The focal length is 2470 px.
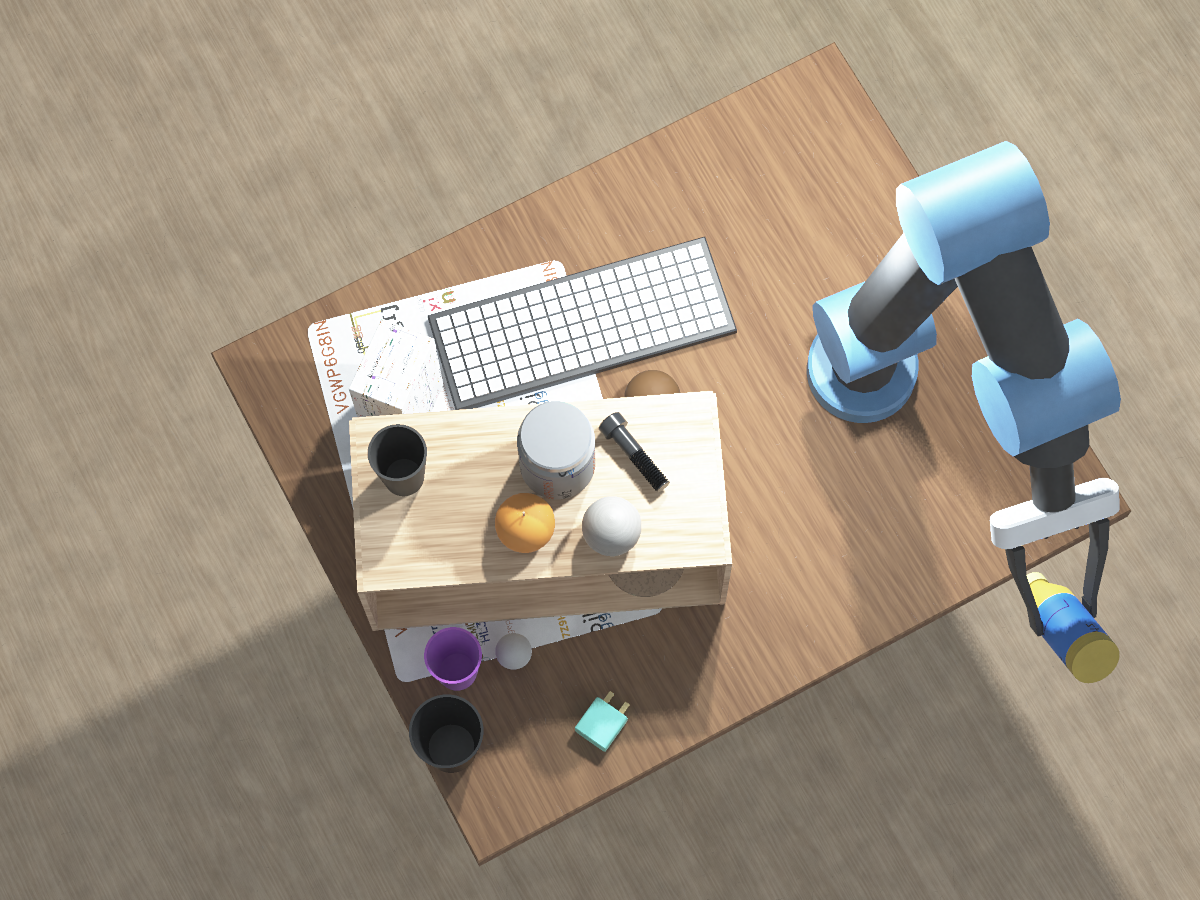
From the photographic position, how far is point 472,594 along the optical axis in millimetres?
2933

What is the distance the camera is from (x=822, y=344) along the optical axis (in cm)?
290.8

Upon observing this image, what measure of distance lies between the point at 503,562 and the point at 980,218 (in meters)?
0.74

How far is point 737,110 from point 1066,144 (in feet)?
3.83

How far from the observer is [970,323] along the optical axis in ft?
9.98

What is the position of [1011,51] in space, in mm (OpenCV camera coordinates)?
(696, -674, 4178)

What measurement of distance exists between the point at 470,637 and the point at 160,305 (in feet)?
4.62

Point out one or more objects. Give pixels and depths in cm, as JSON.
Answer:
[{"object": "bottle", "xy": [1073, 632], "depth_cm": 254.7}, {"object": "cup", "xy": [453, 657], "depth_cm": 291.3}]

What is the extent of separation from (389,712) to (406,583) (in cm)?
111.9

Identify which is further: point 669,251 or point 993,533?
point 669,251

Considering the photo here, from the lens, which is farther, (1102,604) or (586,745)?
(1102,604)

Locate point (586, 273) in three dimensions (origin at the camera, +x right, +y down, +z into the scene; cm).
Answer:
(-1.7, -21.8, 304.9)

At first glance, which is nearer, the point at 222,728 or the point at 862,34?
the point at 222,728

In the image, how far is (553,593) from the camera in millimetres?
2933

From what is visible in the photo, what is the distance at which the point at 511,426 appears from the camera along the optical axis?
281.2 cm

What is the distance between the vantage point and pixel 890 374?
295.1 cm

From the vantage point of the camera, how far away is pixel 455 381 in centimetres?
300.4

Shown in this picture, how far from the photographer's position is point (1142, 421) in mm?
3976
